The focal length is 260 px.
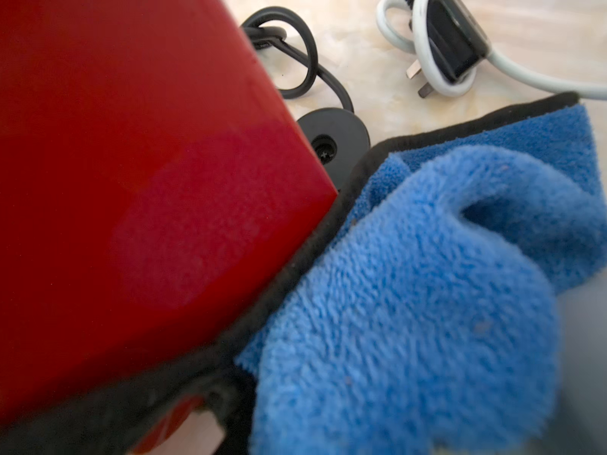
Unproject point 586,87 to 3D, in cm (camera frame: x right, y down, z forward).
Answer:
(15.2, -7.0, 12.6)

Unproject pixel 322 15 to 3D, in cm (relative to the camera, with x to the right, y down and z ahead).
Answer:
(1.6, -16.8, 21.0)

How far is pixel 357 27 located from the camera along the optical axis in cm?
19.3

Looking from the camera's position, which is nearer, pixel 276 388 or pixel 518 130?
pixel 276 388

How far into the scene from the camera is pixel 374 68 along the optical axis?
0.175m

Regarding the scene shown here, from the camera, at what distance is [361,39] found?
187 mm

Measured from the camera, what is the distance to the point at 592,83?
0.126 meters

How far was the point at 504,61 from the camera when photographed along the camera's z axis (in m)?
0.140

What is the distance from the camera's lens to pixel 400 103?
0.526 feet

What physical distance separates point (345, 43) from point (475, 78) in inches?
3.85

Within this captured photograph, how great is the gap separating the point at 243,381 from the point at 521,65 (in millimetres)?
211

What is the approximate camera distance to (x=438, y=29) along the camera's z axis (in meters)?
0.132

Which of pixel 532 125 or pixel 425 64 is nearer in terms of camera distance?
pixel 532 125

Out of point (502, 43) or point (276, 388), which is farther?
point (502, 43)

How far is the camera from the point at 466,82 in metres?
0.142

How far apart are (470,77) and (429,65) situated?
2.9 centimetres

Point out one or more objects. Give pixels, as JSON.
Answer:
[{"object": "bunched blue cloth", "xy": [432, 295]}]
